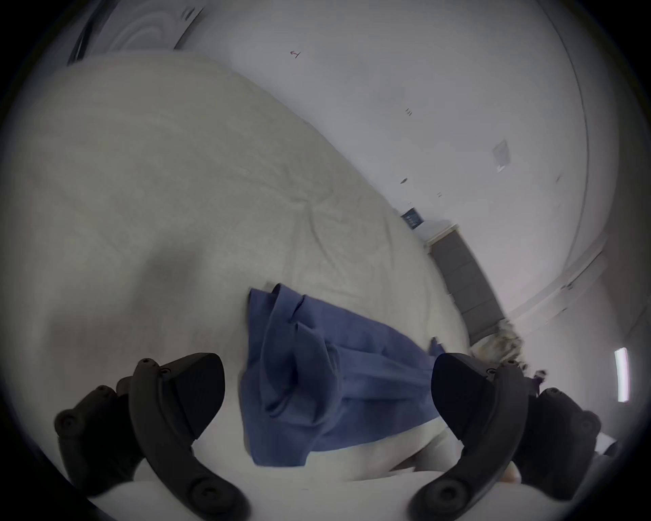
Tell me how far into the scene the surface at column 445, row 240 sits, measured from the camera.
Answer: Roughly 130.5 cm
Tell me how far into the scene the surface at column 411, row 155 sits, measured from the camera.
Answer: Roughly 97.6 cm
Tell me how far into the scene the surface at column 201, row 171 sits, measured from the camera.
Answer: Roughly 18.2 cm
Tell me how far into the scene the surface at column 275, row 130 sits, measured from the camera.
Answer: Roughly 39.8 cm
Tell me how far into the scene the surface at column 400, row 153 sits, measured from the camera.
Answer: Roughly 97.5 cm
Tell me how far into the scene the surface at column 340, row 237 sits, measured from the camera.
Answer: Roughly 35.0 cm
